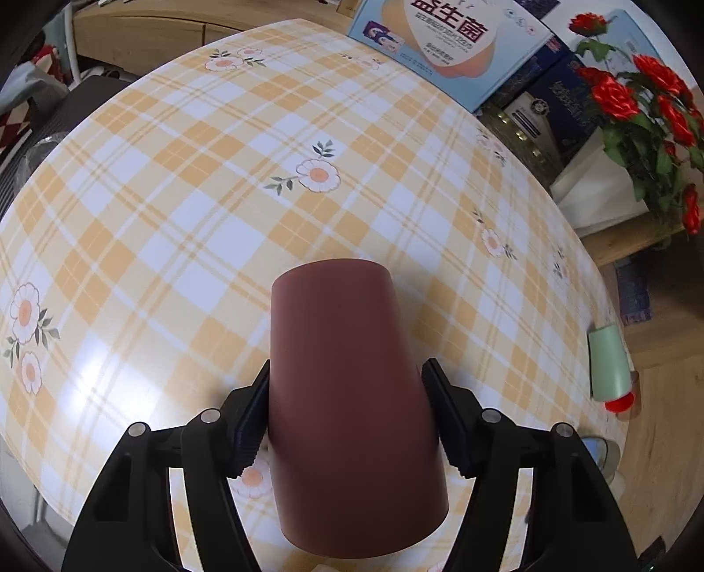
Q1. From the viewpoint of this shot, is the spot at pixel (372,220) under 3 inches away? Reply YES or NO.
A1. NO

Q2. Give me the direct distance from the spot at pixel (372,220) to the spot at pixel (299,75). Use inches.
A2. Straight line: 7 inches.

Q3. I want to know how far the spot at pixel (539,228) is from the camera. Use inches.
A3. Its depth is about 11 inches.

Q4. The spot at pixel (346,140) is how far from the camera, in inches?
A4. Looks like 8 inches.

Q5. How far is the spot at pixel (349,368) to the spot at pixel (539,228), in inches?
A5. Roughly 13 inches in a straight line.

Q6. Estimate the camera's range to the spot at pixel (299,75). Use inches.
A6. It's about 8 inches away.

Q7. Please compute the straight-line distance between the spot at pixel (480,227) and the spot at pixel (229,185). Use inches.
A7. Approximately 8 inches.

